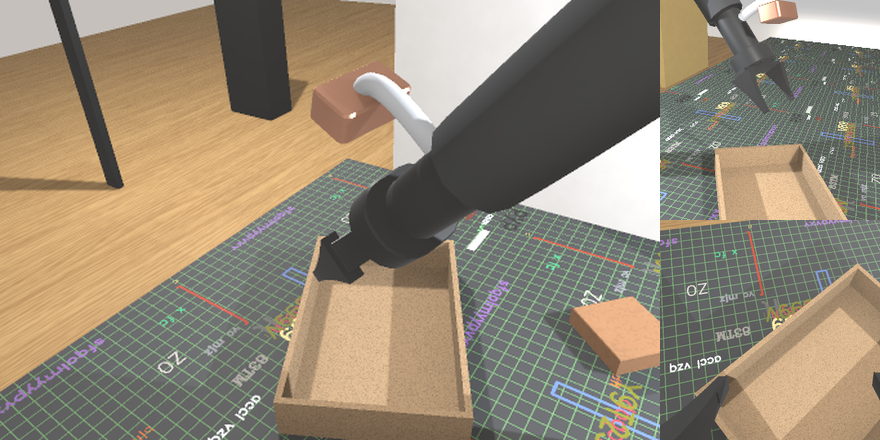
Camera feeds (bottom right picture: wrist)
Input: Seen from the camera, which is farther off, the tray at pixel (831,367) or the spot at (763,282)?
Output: the spot at (763,282)
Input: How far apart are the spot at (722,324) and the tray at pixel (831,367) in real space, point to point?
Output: 6.0 inches
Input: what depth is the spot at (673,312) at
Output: 11.9 inches
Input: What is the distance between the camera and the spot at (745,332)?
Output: 11.2 inches
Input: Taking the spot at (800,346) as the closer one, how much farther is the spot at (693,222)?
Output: 36.0 inches
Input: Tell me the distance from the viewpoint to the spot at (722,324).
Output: 11.5 inches
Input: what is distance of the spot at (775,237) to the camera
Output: 13.4 inches
